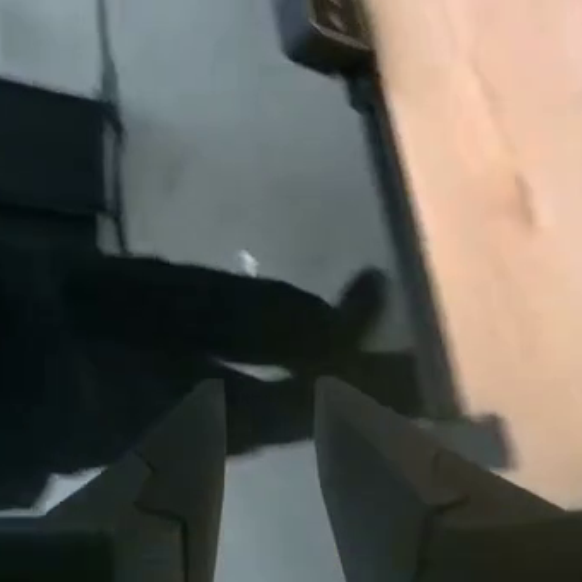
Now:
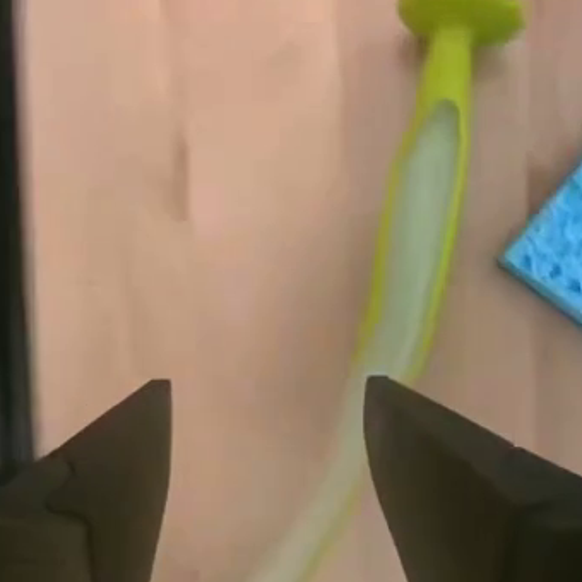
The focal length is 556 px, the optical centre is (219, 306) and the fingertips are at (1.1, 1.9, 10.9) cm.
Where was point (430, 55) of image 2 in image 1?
out of view
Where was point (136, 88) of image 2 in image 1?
[480, 161]
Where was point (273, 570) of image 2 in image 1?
out of view
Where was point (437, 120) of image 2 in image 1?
out of view
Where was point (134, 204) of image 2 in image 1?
[496, 230]
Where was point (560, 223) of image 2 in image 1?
out of view
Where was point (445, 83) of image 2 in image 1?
out of view
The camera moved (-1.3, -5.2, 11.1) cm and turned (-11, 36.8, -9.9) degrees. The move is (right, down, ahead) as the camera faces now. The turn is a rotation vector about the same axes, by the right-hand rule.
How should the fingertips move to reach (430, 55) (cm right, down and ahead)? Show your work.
Match in image 1: out of view, so can't triangulate
Depth by eye: about 13.2 cm
Right of the camera = (x - centre x) * depth / focal length = (430 - 219) * 13.2 / 556 = 5.0 cm
Down from the camera = (y - centre y) * depth / focal length = (55 - 306) * 13.2 / 556 = -6.0 cm
From the fingertips = (right, down, depth) - fingertips = (5.0, -6.0, 13.2) - (1.1, 1.9, 10.9) = (3.9, -7.9, 2.3) cm
Between the fingers? no
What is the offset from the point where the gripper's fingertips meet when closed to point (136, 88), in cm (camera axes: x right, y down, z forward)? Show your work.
Match in image 1: (480, 161)
Lens distortion: small, but the parallax is too slight for a reliable depth
Depth by eye: about 17.2 cm
Right of the camera = (x - centre x) * depth / focal length = (136 - 219) * 17.2 / 556 = -2.6 cm
Down from the camera = (y - centre y) * depth / focal length = (88 - 306) * 17.2 / 556 = -6.7 cm
From the fingertips = (right, down, depth) - fingertips = (-2.6, -6.7, 17.2) - (1.1, 1.9, 10.9) = (-3.7, -8.6, 6.3) cm
Between the fingers? no
